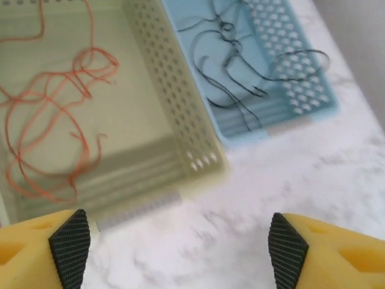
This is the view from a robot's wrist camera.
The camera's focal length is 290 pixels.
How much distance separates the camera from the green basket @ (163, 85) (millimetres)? It's roughly 371 mm from the lens.
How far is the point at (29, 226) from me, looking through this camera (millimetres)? It's about 77 mm away.
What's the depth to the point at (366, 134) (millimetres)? 548 mm from the camera.
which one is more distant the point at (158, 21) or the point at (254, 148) I'd go with the point at (254, 148).
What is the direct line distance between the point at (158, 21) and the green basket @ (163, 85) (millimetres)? I get 76 mm.
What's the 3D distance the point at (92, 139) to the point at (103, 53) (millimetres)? Straight line: 119 mm.
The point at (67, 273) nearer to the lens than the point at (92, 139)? Yep.
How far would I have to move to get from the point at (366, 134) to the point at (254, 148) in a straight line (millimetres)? 256 mm
